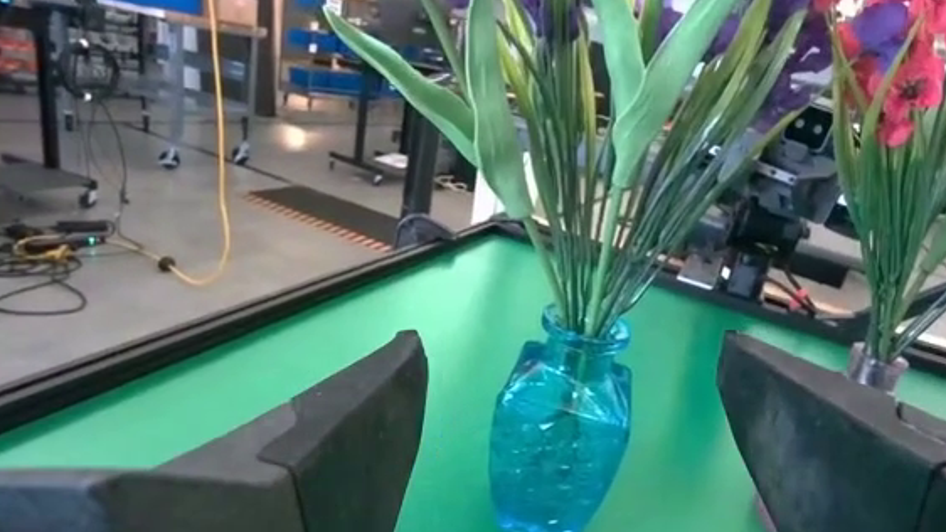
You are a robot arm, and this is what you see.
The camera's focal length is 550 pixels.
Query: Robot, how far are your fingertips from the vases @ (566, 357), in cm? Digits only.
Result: 17
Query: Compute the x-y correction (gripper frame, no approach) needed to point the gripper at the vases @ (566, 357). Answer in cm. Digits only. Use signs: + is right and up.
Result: [1, -8]
